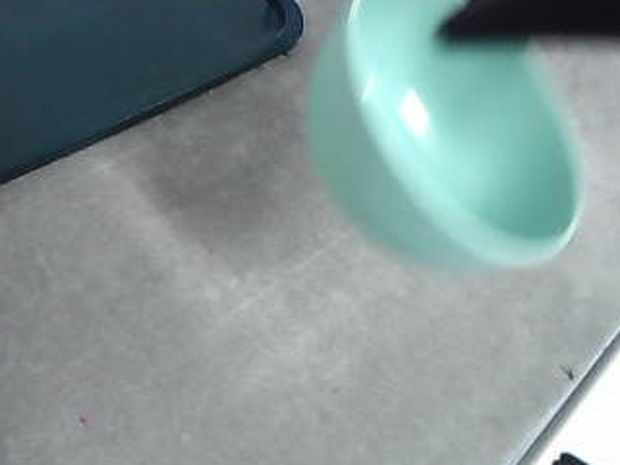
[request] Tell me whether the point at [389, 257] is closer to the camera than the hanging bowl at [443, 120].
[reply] No
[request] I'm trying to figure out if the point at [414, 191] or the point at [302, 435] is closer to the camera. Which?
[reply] The point at [414, 191]
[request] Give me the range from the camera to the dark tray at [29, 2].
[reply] 17.9 in
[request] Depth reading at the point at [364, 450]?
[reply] 16.3 in
